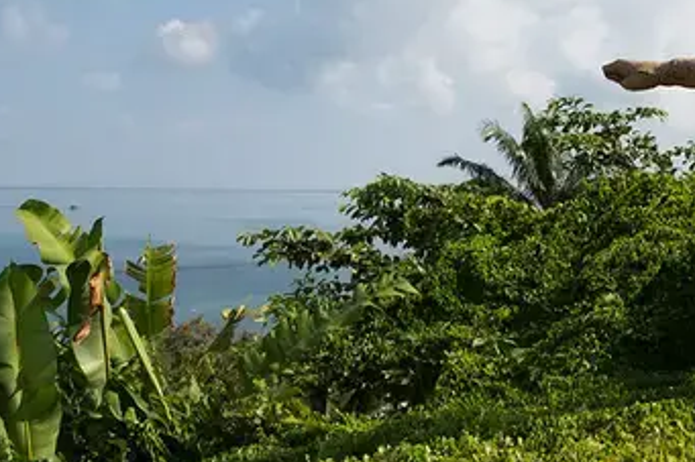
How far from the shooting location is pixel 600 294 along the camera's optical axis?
6763mm

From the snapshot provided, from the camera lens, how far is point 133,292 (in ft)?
22.2

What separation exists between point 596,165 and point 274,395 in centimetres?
723

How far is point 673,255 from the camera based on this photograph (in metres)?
6.53

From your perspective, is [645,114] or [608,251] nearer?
[608,251]

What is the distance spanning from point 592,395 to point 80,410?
2966 mm

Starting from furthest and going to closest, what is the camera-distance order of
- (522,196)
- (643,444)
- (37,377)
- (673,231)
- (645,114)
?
1. (522,196)
2. (645,114)
3. (673,231)
4. (37,377)
5. (643,444)

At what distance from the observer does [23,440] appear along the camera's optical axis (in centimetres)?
563

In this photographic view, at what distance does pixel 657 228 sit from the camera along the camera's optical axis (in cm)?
700

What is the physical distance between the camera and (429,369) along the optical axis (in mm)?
6922

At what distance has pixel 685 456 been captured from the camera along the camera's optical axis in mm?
4308

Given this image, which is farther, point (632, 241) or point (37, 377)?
point (632, 241)

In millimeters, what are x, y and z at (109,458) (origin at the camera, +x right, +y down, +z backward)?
(-1428, 1369, -6078)

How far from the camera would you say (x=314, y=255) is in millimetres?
8916

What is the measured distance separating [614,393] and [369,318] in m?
2.46

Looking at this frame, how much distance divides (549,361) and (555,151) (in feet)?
30.6

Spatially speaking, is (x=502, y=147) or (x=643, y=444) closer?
(x=643, y=444)

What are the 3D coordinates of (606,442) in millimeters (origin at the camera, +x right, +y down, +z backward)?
(1103, 906, -4364)

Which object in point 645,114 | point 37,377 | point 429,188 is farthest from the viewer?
point 645,114

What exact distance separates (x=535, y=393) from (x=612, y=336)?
2.31ft

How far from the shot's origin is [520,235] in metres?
7.91

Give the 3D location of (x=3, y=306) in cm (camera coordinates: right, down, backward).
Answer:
(-182, 40, -537)

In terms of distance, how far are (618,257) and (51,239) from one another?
3.65 meters
